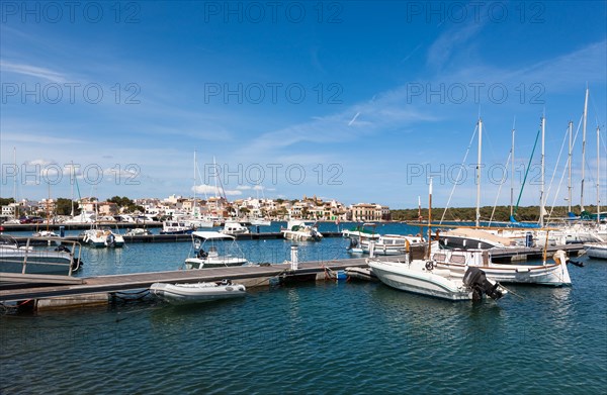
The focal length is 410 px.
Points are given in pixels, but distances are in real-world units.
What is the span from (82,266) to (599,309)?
41740 millimetres

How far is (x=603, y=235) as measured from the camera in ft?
194

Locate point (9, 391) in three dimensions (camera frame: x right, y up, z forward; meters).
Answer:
(-8.64, -5.71, 12.12)

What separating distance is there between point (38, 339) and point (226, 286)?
9.79 m

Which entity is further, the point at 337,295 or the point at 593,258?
the point at 593,258

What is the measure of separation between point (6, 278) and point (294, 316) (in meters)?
15.5

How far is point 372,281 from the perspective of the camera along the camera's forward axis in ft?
104

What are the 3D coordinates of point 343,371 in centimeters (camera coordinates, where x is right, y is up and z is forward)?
(141, -616, 1459)

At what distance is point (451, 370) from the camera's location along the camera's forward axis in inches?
590

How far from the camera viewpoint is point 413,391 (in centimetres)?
1320

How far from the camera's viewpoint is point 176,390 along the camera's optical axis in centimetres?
1255

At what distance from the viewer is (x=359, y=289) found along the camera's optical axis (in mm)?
29359

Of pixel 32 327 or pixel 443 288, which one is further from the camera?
pixel 443 288

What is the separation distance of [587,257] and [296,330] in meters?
48.2

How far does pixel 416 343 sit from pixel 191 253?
138 feet

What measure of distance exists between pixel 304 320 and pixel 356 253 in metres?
31.4

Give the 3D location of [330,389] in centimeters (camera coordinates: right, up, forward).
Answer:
(85, -612, 1312)

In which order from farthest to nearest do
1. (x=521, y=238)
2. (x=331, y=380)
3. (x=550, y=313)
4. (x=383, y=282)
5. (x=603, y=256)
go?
(x=521, y=238)
(x=603, y=256)
(x=383, y=282)
(x=550, y=313)
(x=331, y=380)

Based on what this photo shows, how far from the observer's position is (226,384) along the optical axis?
1319 cm

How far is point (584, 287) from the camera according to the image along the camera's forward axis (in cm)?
3105

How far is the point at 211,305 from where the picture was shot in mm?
23234

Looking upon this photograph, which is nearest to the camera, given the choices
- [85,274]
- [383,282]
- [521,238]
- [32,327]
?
[32,327]
